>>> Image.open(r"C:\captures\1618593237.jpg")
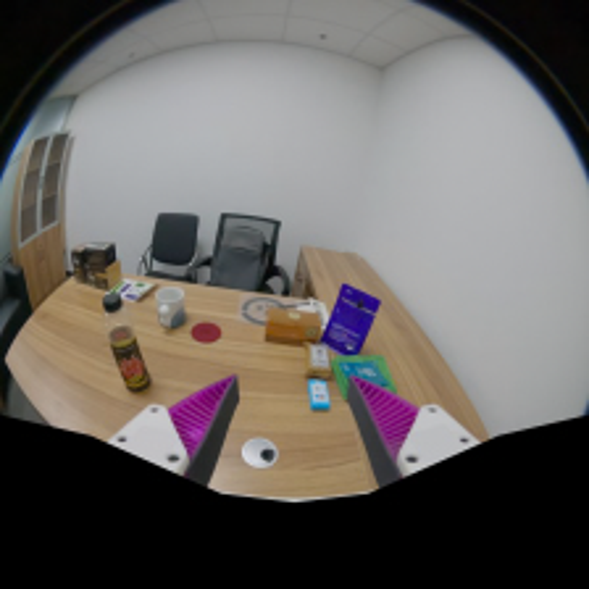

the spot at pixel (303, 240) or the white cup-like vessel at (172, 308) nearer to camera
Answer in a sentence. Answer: It looks like the white cup-like vessel at (172, 308) is nearer.
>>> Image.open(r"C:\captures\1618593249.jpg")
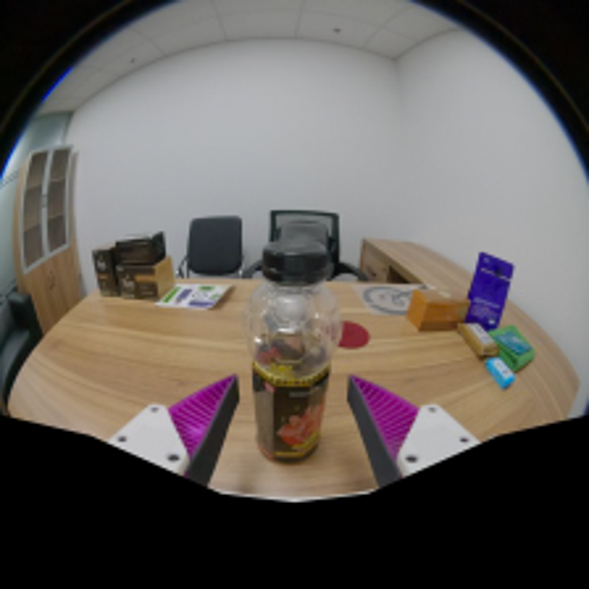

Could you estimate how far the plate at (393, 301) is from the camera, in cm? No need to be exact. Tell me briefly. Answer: 59 cm or so.
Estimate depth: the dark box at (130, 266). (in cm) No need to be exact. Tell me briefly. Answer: 48 cm or so.
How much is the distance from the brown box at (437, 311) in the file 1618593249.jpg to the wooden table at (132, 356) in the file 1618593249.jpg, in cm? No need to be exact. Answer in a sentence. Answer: My estimate is 62 cm.
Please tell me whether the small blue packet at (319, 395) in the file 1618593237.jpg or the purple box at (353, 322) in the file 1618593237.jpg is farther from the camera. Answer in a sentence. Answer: That's the purple box.
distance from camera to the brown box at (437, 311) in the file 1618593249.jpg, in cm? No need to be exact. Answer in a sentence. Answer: It's about 44 cm away.
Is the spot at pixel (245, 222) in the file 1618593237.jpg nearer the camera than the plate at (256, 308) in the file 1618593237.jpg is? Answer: No
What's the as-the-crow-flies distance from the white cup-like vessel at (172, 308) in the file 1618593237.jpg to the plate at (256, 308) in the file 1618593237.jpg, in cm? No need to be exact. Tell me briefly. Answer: Around 30 cm, point to point.
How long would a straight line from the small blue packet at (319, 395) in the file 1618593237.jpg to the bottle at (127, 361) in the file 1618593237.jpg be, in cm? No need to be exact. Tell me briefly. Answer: Estimated: 42 cm.
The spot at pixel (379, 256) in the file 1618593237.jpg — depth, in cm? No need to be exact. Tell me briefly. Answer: Roughly 141 cm from the viewpoint.
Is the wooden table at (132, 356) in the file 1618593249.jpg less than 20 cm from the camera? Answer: No
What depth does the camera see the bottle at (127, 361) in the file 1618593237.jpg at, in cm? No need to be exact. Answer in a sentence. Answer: The depth is 34 cm.
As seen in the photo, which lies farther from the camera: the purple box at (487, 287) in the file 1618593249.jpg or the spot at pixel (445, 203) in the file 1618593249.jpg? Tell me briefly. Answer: Looks like the spot at pixel (445, 203) in the file 1618593249.jpg.
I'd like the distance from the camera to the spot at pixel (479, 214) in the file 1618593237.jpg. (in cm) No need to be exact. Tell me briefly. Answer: Depth: 61 cm.
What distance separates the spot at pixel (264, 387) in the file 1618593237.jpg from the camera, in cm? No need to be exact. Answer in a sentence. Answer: The depth is 50 cm.
